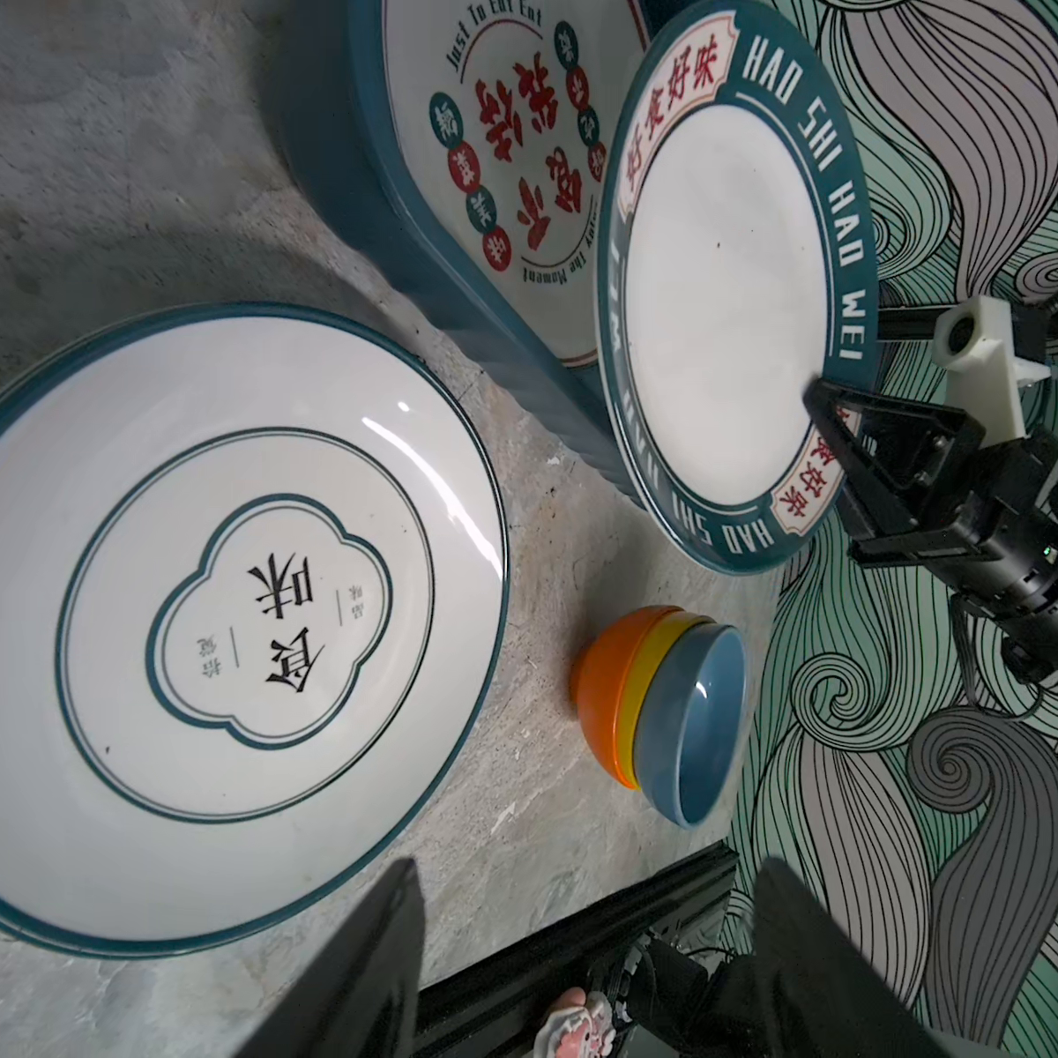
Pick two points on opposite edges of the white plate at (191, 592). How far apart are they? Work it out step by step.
Physical size ≈ 18.8 cm
Edge pixels: (19, 380), (348, 874)
Apparent size = sqrt((348 - 19)^2 + (874 - 380)^2) = 594 px
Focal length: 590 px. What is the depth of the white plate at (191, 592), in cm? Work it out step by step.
Distance from the camera = focal length * physical size / apparent size = 590 * 18.8 / 594 = 18.7 cm
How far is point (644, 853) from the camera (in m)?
0.55
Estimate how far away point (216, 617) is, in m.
0.20
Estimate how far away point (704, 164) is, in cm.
22.6
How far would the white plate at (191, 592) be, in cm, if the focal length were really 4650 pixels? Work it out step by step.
Distance from the camera = focal length * physical size / apparent size = 4650 * 18.8 / 594 = 147.2 cm
